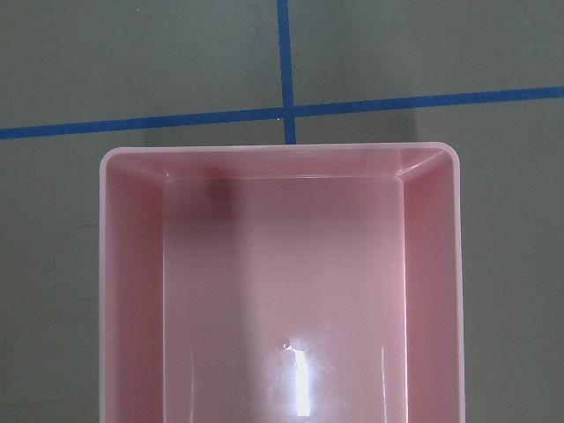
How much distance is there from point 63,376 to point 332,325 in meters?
0.259

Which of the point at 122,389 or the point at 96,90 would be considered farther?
the point at 96,90

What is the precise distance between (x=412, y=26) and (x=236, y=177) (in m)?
0.217

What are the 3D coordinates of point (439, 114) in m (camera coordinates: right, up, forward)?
(0.145, 0.089, 0.378)

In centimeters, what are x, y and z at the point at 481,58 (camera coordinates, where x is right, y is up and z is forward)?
(18.4, 14.1, 37.7)

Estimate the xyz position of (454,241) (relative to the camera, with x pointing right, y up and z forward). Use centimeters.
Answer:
(11.6, -2.2, 27.7)

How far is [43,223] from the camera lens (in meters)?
0.389

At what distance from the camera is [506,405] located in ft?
1.209

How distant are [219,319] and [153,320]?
5.8cm

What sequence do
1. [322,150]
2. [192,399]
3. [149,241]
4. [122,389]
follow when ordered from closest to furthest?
[322,150] → [122,389] → [149,241] → [192,399]

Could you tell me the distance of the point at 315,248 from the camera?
1.229ft

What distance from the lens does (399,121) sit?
37.9 cm

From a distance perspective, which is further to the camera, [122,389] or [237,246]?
[237,246]

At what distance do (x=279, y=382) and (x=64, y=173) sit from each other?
11.14 inches

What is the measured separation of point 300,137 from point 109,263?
199 mm

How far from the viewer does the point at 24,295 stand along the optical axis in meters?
0.388

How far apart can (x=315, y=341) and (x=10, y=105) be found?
1.211 ft

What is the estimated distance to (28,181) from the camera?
0.391m

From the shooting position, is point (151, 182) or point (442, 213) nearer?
point (442, 213)

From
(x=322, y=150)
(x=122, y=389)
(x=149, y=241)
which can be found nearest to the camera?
(x=322, y=150)

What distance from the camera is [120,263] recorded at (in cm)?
30.3

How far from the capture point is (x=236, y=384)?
37.4 cm

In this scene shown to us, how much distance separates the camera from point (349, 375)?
370mm
